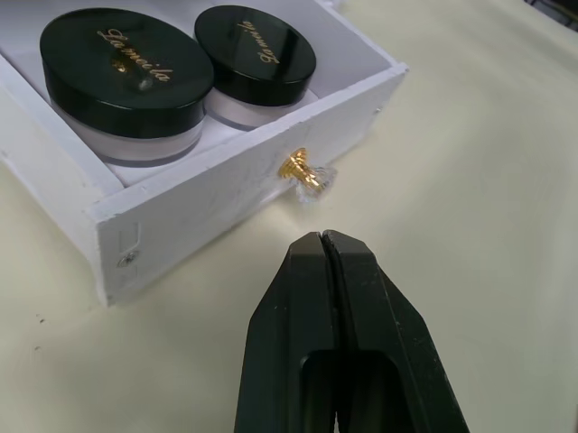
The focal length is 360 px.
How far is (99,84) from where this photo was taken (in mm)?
108

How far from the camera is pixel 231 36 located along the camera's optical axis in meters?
0.142

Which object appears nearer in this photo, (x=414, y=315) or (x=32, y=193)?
(x=414, y=315)

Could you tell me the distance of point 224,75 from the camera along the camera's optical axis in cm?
13.6

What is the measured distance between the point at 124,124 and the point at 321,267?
0.259 feet

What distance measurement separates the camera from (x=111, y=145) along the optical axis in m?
0.117

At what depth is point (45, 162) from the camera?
9.9 centimetres

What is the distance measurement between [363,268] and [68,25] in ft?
0.394

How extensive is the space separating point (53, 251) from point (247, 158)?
7.5 centimetres

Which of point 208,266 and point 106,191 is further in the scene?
point 208,266

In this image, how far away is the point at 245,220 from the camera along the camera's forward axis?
0.152 metres

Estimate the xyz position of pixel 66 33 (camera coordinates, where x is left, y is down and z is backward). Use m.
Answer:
(0.070, -0.057, -0.113)

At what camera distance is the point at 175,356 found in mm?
110

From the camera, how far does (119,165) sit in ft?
0.410

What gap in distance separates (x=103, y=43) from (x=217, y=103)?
1.80 inches

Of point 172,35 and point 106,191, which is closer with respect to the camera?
point 106,191

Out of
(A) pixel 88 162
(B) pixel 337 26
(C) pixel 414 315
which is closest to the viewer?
(C) pixel 414 315

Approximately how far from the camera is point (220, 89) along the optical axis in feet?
0.467

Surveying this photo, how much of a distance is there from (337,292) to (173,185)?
0.151 ft

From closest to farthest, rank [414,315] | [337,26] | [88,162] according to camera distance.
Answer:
[414,315], [88,162], [337,26]

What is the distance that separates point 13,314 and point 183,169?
72 millimetres

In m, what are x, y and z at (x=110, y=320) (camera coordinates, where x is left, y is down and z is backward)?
(0.055, 0.034, -0.110)

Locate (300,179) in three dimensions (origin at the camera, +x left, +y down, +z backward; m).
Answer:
(-0.005, -0.012, -0.135)
